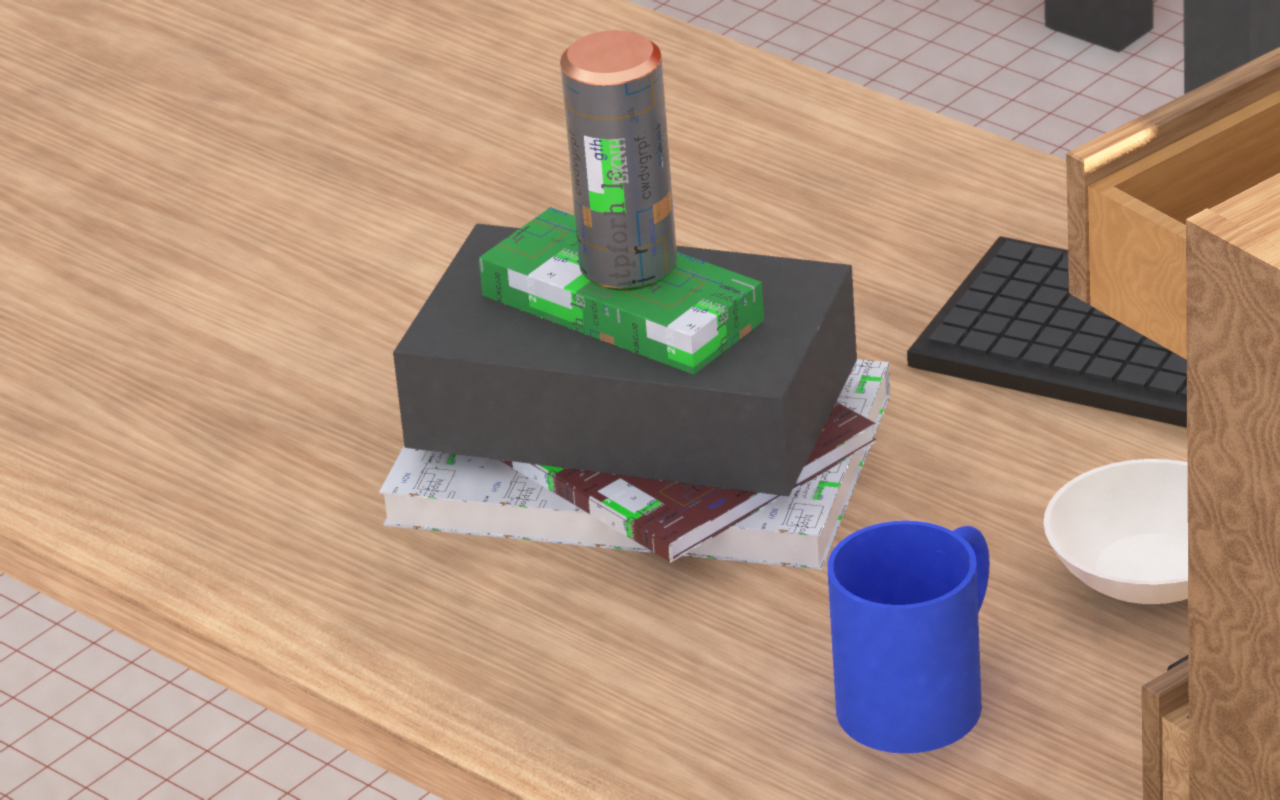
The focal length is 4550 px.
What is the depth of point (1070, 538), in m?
2.400
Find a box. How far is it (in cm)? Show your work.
Pixel: (623, 397)
Edges: (404, 334), (845, 383)
Size in the image = √((845 − 404)² + (383 − 334)²) = 444 px
Actual size ≈ 24.3 cm
Distance = focal length × actual size ÷ size in the image = 4550 × 24.3 ÷ 444 = 249.0 cm
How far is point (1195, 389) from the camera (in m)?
2.009
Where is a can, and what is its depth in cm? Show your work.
Pixel: (619, 159)
Edges: (608, 30), (629, 289)
Size in the image = √((629 − 608)² + (289 − 30)²) = 260 px
Actual size ≈ 14.0 cm
Distance = focal length × actual size ÷ size in the image = 4550 × 14.0 ÷ 260 = 245.0 cm
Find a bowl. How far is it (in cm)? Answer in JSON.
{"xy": [1125, 529], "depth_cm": 242.0}
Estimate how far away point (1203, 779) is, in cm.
212.7
